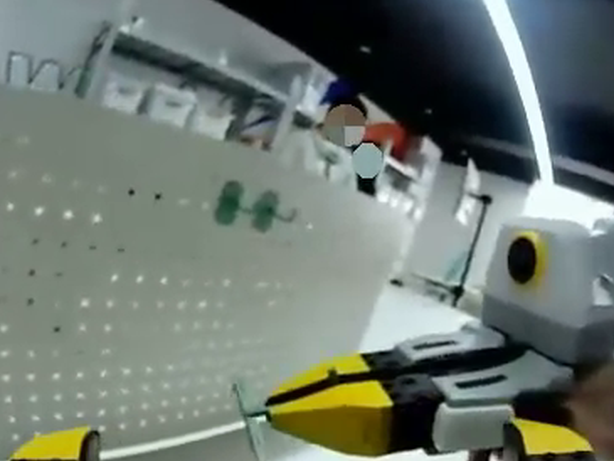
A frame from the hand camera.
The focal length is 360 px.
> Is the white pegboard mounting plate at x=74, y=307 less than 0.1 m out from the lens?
no
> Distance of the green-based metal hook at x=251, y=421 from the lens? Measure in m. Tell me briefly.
About 0.129 m from the camera.
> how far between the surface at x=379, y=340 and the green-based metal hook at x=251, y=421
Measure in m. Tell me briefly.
~0.978 m
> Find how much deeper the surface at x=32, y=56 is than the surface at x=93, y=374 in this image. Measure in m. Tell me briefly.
1.476 m, approximately.
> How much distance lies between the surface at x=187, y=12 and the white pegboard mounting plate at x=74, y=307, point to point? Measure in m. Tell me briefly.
I get 3.046 m.
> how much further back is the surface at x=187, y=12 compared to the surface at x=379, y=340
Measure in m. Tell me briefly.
Something like 1.452 m.
